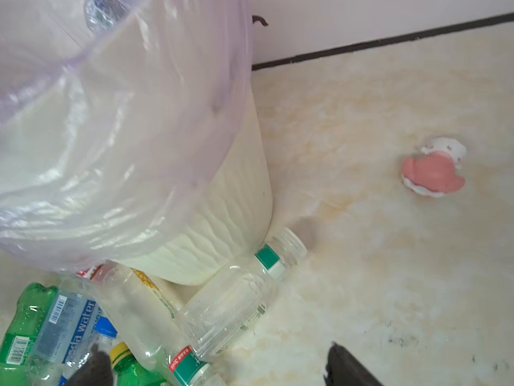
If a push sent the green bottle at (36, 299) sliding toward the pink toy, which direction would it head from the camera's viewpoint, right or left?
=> right
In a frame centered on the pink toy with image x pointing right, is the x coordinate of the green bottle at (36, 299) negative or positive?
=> negative
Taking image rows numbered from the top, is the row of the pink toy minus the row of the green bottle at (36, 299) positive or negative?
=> negative
